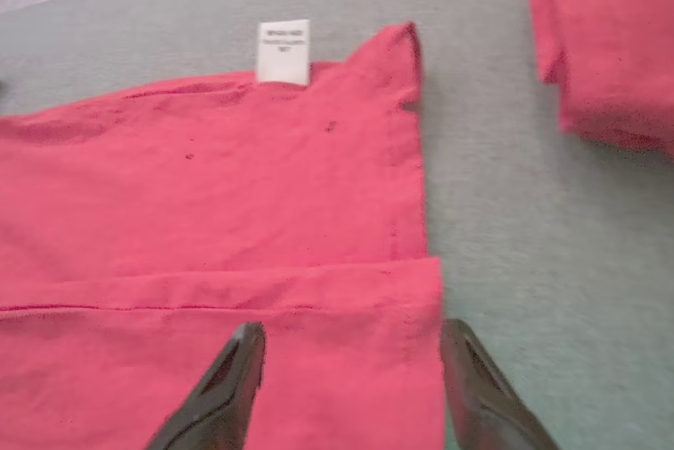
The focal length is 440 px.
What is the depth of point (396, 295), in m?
0.145
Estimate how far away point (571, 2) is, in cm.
16.4
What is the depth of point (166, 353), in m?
0.160
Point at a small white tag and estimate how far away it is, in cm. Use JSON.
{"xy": [283, 51], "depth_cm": 22.9}
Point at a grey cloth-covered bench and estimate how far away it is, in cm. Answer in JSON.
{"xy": [665, 295], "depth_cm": 14.9}
